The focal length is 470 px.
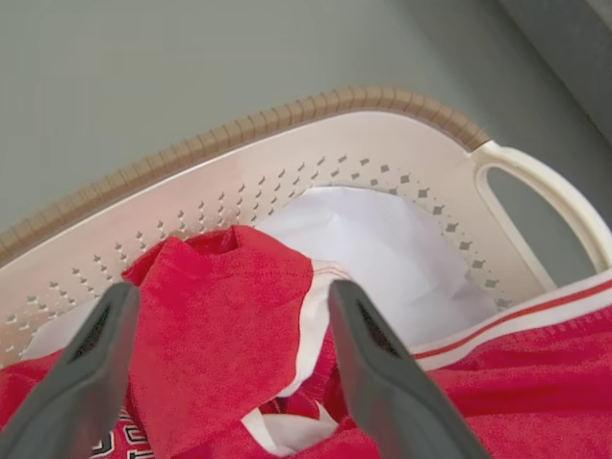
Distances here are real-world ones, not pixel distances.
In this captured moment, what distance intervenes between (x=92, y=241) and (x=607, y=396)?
238mm

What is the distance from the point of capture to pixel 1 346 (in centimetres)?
20.8

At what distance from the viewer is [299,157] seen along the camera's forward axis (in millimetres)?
269

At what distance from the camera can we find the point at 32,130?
34.7 centimetres

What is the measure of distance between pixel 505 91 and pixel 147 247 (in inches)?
14.30

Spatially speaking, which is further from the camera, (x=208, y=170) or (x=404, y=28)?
(x=404, y=28)

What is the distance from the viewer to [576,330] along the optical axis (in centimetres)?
21.9

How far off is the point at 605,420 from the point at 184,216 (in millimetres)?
213

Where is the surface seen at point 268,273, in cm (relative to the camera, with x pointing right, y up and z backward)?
(-1.9, -2.2, -23.6)

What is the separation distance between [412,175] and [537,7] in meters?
0.23

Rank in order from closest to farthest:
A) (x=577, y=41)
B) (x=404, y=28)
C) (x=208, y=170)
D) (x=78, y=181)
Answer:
(x=208, y=170), (x=78, y=181), (x=577, y=41), (x=404, y=28)

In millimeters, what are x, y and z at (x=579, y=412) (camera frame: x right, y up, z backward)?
(112, -76, -207)

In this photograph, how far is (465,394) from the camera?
22.0cm

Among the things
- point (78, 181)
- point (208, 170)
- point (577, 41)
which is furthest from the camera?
point (577, 41)

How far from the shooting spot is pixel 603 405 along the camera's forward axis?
0.690 ft

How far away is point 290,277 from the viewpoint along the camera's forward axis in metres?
0.23

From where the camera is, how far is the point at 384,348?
0.09 meters

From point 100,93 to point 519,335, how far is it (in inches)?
13.48

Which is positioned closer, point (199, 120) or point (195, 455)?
point (195, 455)

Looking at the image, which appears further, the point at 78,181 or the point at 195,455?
the point at 78,181

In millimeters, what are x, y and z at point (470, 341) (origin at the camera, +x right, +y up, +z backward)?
(79, -55, -243)

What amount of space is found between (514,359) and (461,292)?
76 millimetres

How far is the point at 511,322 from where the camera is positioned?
0.23 metres
